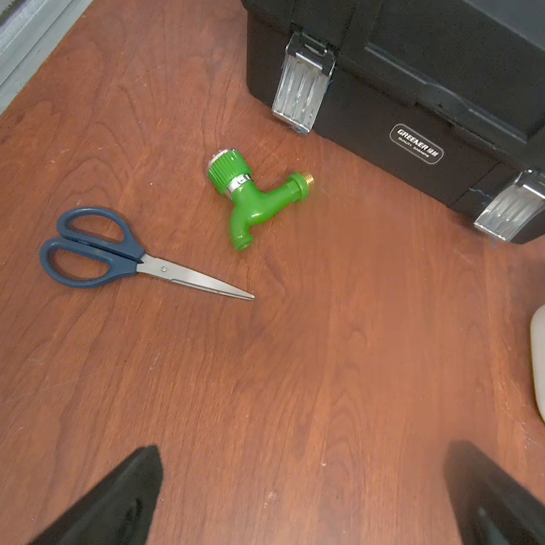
> For the fingers to point straight at the green plastic tap at column 256, row 207, how much horizontal and vertical travel is needed (cm)?
Needs 4.6 centimetres to the left and 1.7 centimetres up to point at the green plastic tap at column 256, row 207.
> the scissors at column 126, row 258 less than 50 centimetres from the end effector fingertips
Return a boolean.
True
> Still short of the green plastic tap at column 256, row 207 after the jaws advance 10 centimetres straight ahead? Return a boolean.
True
